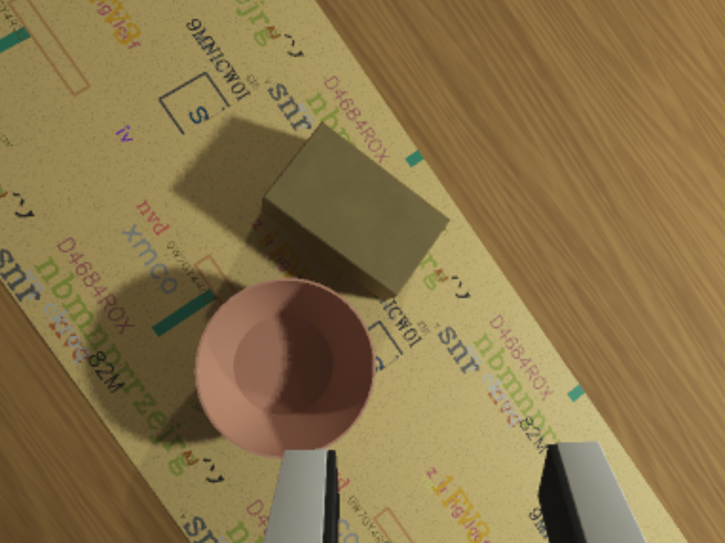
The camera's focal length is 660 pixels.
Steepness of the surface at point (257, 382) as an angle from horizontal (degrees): 0
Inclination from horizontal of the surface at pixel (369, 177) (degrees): 0
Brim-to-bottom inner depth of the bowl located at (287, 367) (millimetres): 33
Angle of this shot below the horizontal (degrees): 79
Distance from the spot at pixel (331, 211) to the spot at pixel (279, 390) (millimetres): 99
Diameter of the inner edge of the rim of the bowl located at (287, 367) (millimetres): 85
